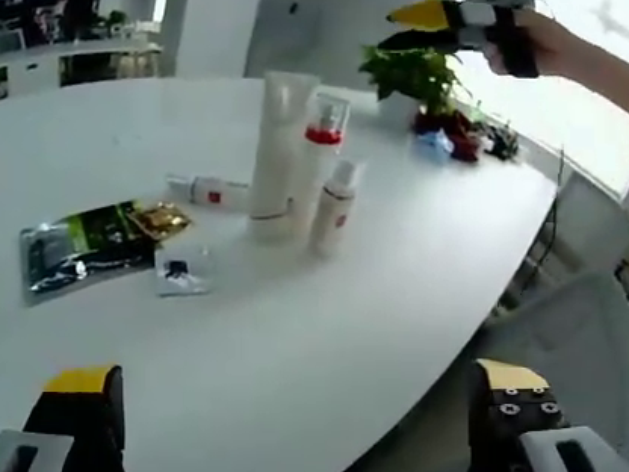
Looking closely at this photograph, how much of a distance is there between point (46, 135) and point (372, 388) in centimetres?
67.7

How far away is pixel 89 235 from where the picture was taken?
28.2 cm

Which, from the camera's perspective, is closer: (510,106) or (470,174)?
(470,174)

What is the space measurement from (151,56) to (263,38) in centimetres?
132.7

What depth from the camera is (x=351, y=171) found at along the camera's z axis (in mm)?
308

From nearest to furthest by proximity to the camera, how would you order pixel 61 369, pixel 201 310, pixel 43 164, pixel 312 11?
pixel 61 369 → pixel 201 310 → pixel 43 164 → pixel 312 11

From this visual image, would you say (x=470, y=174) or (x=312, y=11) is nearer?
(x=470, y=174)

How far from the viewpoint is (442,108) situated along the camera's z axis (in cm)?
97.2

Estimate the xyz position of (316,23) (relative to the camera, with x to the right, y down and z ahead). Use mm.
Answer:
(63, -2025, 2580)

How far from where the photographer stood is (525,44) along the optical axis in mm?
224

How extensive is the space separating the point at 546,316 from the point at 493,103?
7.233 ft

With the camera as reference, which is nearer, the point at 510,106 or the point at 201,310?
the point at 201,310

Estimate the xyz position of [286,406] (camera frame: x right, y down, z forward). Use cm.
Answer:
(-1.8, 12.5, 21.1)

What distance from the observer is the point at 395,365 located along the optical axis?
0.875ft

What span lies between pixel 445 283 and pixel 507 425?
1.121 feet

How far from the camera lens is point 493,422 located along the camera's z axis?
0.222 ft

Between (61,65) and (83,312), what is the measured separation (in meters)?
2.345

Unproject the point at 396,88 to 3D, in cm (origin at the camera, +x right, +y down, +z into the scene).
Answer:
(27.1, -46.7, 92.6)

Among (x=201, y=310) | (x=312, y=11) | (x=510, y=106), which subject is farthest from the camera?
(x=312, y=11)

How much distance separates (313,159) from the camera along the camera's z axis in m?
0.332

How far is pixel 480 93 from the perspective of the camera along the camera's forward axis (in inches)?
76.39

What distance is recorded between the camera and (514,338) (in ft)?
0.894

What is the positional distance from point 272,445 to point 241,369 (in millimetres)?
65
